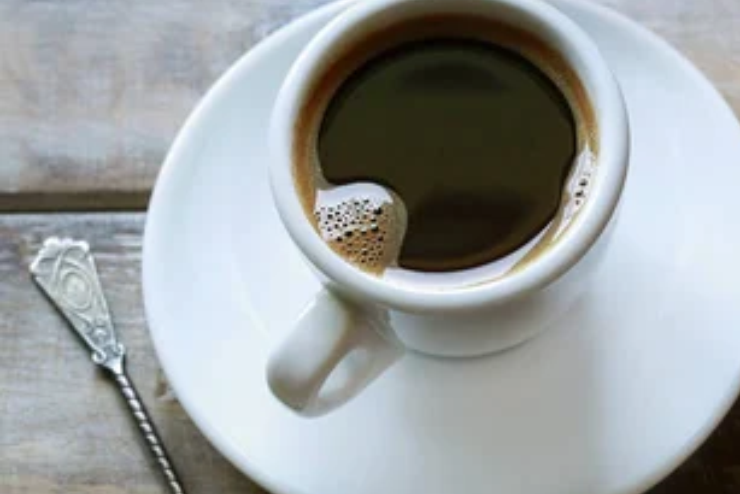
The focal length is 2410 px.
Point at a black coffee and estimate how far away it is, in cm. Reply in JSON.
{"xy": [442, 155], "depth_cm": 44.8}
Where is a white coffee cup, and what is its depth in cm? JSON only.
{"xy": [418, 302], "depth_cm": 42.3}
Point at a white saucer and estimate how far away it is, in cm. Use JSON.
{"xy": [497, 403], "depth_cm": 45.7}
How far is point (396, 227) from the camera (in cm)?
44.4
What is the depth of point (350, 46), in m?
0.44
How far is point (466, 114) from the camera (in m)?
0.45
